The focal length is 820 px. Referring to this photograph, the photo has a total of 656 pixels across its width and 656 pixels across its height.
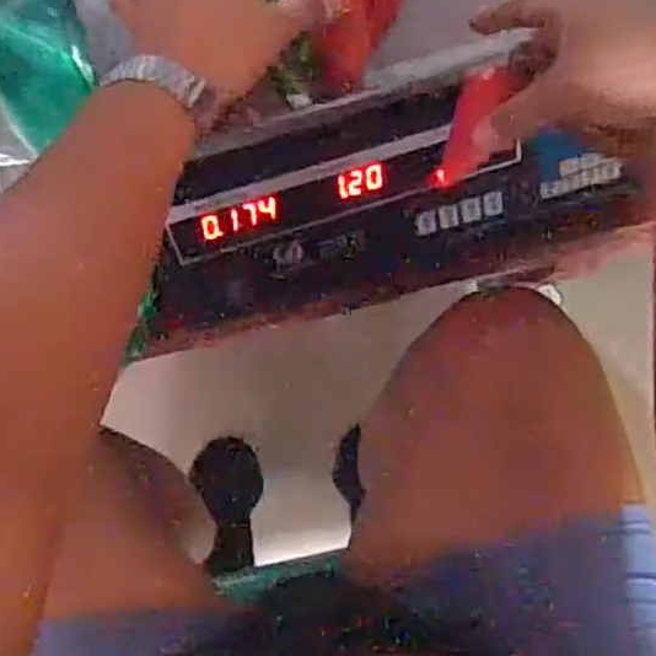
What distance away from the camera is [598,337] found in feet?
1.81

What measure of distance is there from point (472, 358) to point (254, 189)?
0.18 meters

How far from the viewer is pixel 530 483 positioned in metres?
0.51

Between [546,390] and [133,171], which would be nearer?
[133,171]

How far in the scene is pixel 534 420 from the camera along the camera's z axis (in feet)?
1.72

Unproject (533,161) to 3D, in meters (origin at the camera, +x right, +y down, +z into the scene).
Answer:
(0.136, -0.110, 0.547)

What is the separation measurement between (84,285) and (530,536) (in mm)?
297

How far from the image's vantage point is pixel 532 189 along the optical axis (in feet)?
1.82

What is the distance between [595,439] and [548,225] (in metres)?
0.15

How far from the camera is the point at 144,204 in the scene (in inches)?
15.13

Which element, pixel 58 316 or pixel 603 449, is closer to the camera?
pixel 58 316

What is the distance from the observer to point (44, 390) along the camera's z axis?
1.197ft

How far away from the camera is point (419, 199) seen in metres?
0.56

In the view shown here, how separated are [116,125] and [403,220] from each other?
0.804 feet

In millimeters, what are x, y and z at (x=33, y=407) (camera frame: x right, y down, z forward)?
(-130, 35, 360)

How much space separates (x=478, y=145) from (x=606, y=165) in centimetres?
8.2

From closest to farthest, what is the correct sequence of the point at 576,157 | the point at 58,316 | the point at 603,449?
the point at 58,316 < the point at 603,449 < the point at 576,157

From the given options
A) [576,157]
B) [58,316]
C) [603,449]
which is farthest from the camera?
[576,157]

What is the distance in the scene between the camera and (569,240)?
0.55 meters

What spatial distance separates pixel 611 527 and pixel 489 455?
87 millimetres

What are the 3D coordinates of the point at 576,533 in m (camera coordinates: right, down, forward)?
(0.143, 0.118, 0.476)

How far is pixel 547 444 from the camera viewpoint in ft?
1.69
